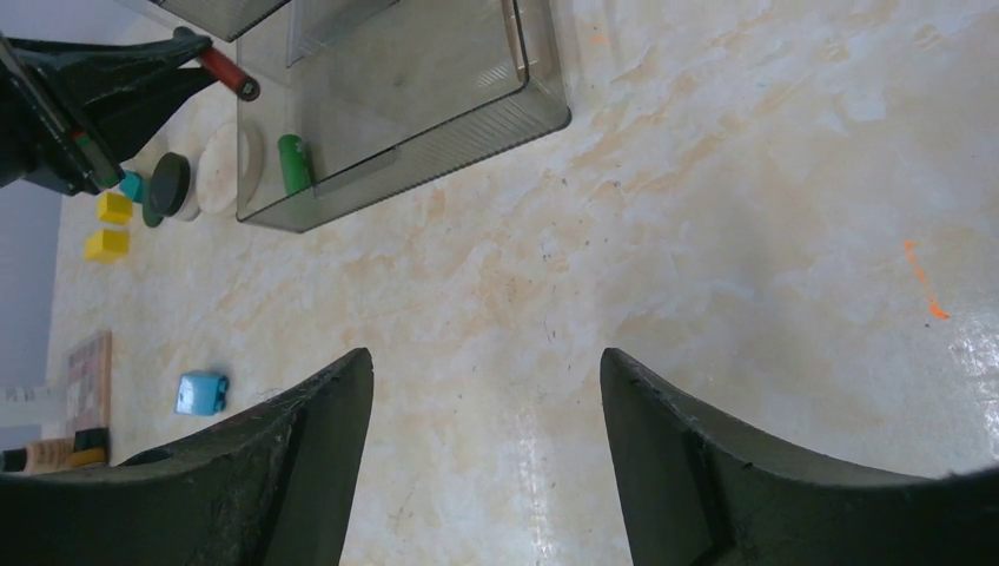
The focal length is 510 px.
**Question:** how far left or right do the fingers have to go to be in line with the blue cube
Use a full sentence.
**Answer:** The lateral move that lines the hand up with the blue cube is 0.236 m to the left.

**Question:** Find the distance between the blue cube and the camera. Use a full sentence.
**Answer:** Looking through the camera, the blue cube is about 0.409 m away.

